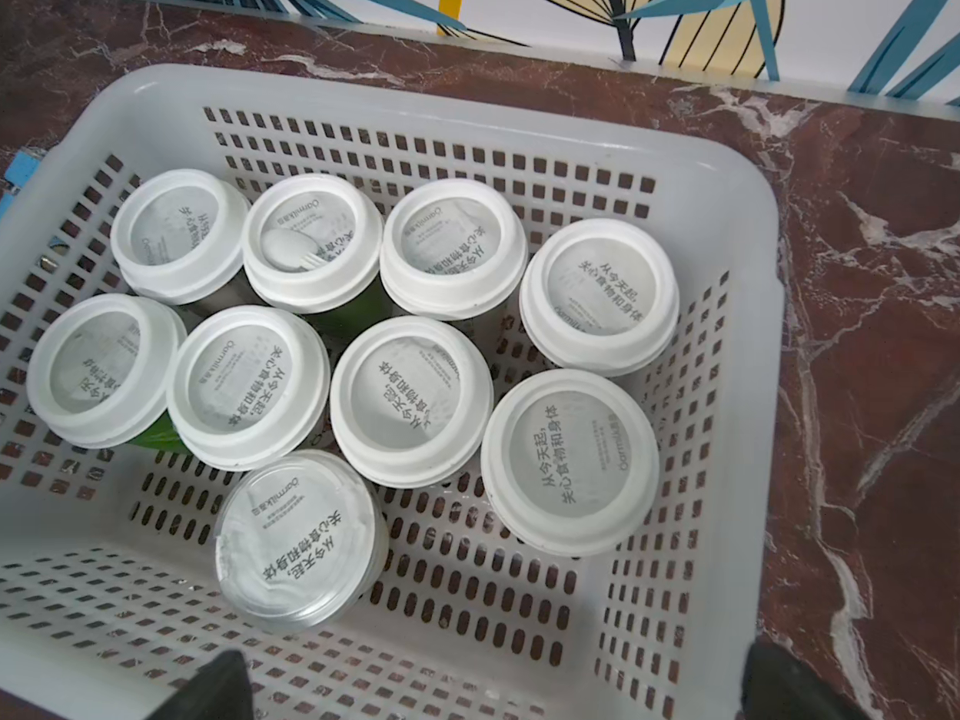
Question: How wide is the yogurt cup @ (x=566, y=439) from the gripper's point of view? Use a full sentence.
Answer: In reality, the yogurt cup @ (x=566, y=439) is 6.9 cm wide.

